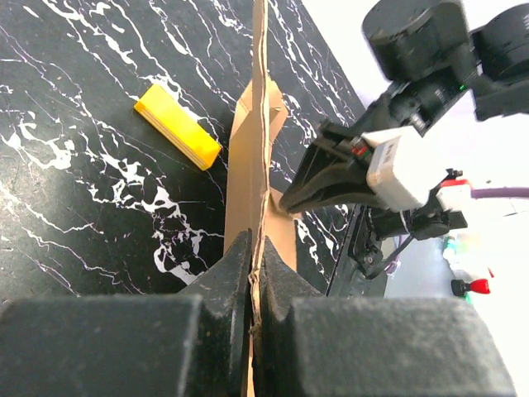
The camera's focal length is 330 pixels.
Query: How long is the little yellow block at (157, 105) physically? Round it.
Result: Approximately 9 cm
